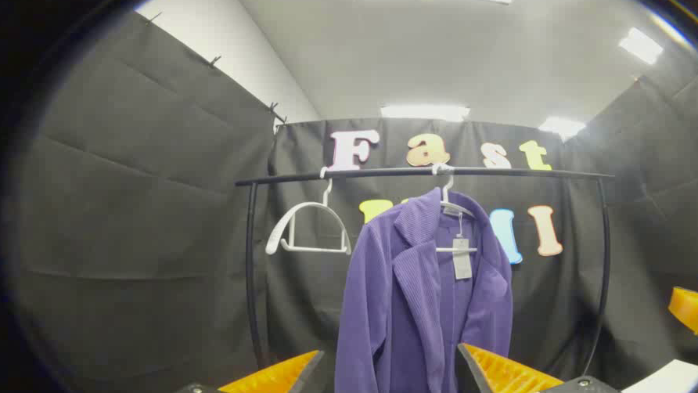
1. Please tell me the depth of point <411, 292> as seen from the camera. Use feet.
about 1.2 ft
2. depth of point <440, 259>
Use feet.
about 1.6 ft
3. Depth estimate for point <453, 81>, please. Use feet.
about 8.3 ft
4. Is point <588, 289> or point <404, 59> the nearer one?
point <588, 289>
